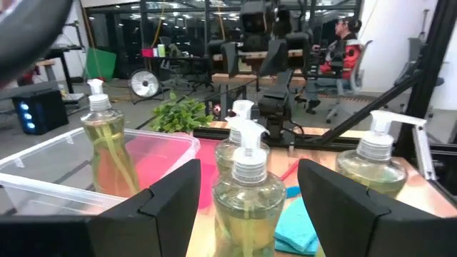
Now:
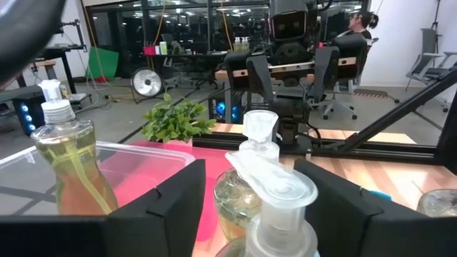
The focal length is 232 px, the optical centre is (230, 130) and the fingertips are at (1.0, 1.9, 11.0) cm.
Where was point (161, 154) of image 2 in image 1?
[172, 137]
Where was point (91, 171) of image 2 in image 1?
[119, 150]
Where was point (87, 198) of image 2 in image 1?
[116, 171]
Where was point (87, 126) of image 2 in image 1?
[119, 114]
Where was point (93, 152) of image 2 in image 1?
[121, 134]
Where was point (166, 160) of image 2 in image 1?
[177, 142]
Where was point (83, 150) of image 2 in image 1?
[115, 132]
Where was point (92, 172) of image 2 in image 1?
[121, 150]
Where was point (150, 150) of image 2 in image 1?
[163, 134]
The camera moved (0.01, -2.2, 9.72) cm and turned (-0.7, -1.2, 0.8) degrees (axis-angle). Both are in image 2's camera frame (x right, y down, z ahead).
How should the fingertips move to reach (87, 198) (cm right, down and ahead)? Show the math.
In image 1: (116, 171)
Lens distortion: small
Without the rotation = (116, 171) rotated by (0.7, 1.2, -0.8) degrees = (123, 169)
Parallax in x = 123 - 87 = 36 px
Pixels from centre = 123 - 230 = -107 px
Depth = (focal length × move right - pixels from centre × move ahead) / parallax = (232 × 0.01 - (-107) × 9.72) / 36 = (2.32 - (-1040.04)) / 36 = 1042.36 / 36 = 29.0 cm
Right of the camera ≈ -18.1 cm
Down from the camera ≈ 8.5 cm
From the fingertips = (right, down, depth) - fingertips = (-18.1, 8.5, 29.0) - (1.0, 1.9, 11.0) = (-19.1, 6.6, 18.0) cm
Would the fingertips close on that exact spot? no
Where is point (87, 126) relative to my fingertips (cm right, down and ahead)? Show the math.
In image 1: (119, 114)
Lens distortion: small
Without the rotation = (119, 114) rotated by (0.7, 1.2, -0.8) degrees = (125, 113)
Parallax in x = 125 - 87 = 38 px
Pixels from centre = 125 - 230 = -105 px
Depth = (focal length × move right - pixels from centre × move ahead) / parallax = (232 × 0.01 - (-105) × 9.72) / 38 = (2.32 - (-1020.6)) / 38 = 1022.92 / 38 = 26.9 cm
Right of the camera ≈ -16.8 cm
Down from the camera ≈ -0.5 cm
From the fingertips = (right, down, depth) - fingertips = (-16.8, -0.5, 26.9) - (1.0, 1.9, 11.0) = (-17.8, -2.4, 15.9) cm
Would the fingertips close on that exact spot? no
